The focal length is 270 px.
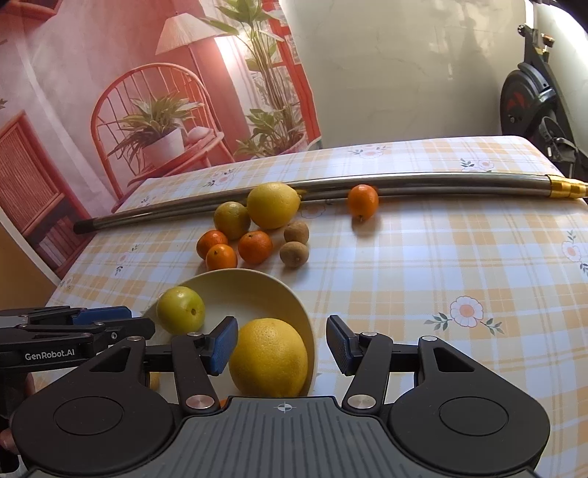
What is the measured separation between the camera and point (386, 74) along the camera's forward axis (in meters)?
1.026

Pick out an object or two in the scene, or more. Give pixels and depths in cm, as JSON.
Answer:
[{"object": "large yellow citrus", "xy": [268, 359], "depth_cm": 16.2}]

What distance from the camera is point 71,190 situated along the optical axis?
23.29 inches

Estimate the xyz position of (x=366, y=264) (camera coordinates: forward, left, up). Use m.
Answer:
(0.263, -0.081, -0.006)

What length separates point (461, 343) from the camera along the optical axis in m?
0.176

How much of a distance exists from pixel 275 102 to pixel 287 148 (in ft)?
0.693

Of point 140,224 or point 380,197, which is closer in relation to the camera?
point 380,197

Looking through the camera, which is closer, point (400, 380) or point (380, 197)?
point (400, 380)

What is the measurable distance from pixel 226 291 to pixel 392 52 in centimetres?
131.4

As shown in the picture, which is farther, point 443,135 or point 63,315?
point 443,135

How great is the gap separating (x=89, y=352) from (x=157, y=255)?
263 mm

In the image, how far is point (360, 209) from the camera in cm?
29.4

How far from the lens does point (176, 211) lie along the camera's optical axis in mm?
432

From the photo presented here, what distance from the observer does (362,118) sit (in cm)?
122.5

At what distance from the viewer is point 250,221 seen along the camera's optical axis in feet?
1.129

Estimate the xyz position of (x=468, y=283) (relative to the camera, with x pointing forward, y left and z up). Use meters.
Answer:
(0.208, -0.167, -0.023)

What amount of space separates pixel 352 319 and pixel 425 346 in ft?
0.485

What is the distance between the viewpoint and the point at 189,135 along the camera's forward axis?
0.806 metres
